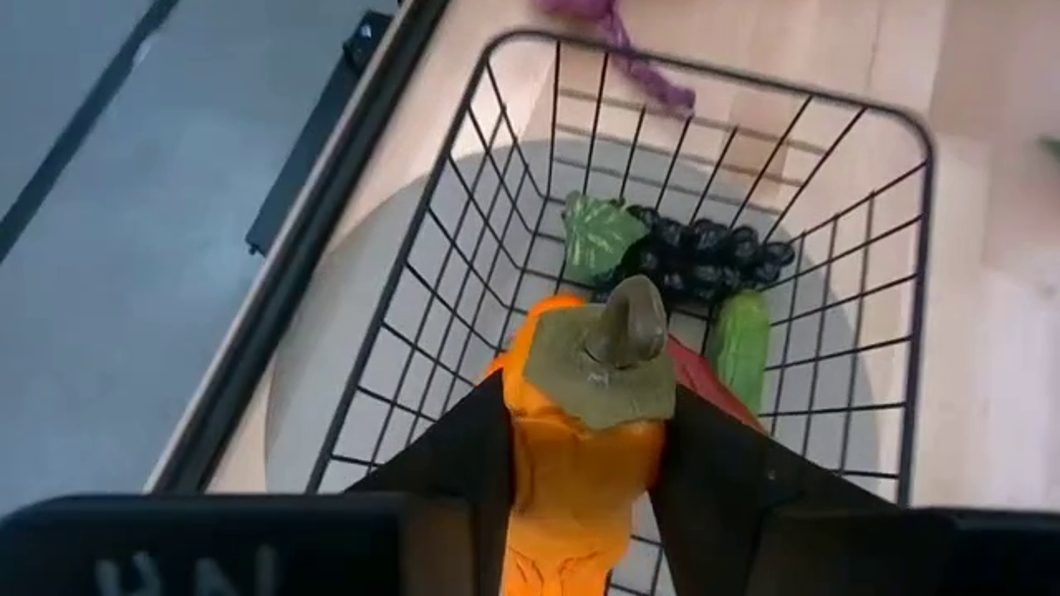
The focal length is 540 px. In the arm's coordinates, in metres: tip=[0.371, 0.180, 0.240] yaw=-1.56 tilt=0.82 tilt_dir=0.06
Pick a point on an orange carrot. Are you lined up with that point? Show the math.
Orange carrot: at (572, 447)
Going straight down, the gripper lands at: (584, 394)
Offset right in the image: about -0.003 m
Offset up in the image: about -0.015 m
Image right, in the arm's axes = (cos(yaw), sin(yaw)) = (cos(-1.56), sin(-1.56)) = (0.011, -1.000)
Image up, in the arm's axes = (-sin(yaw), cos(yaw)) = (1.000, 0.011)
Move = offset right * image right + offset up * image up = -0.003 * (0.011, -1.000) + (-0.015) * (1.000, 0.011) = (-0.015, 0.003) m
New position = tip + move = (0.371, 0.180) + (-0.015, 0.003) = (0.356, 0.183) m
Distance to move = sqrt((-0.015)^2 + 0.003^2) = 0.015 m
Lined up (within 0.02 m)? 0.015 < 0.02, so yes
